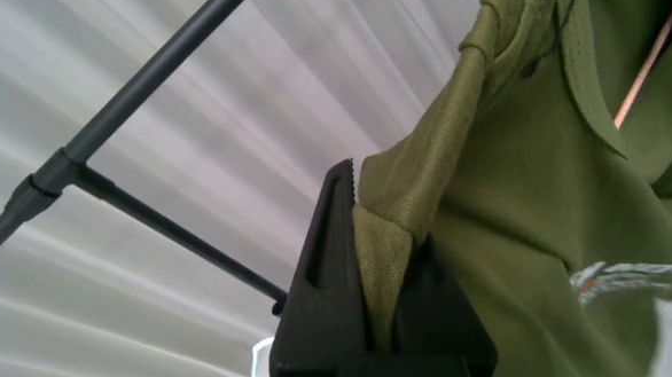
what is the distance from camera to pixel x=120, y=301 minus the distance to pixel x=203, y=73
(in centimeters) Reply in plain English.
The gap is 18.7 cm.
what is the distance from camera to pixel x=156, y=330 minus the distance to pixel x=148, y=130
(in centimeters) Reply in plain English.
The gap is 28.9 cm.
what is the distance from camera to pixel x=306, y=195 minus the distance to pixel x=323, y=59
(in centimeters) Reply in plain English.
The gap is 21.5 cm.
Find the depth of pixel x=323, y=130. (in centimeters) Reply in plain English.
Estimated at 120.0 cm.
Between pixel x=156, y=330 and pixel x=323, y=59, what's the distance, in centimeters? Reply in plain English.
Close to 105.8 cm.
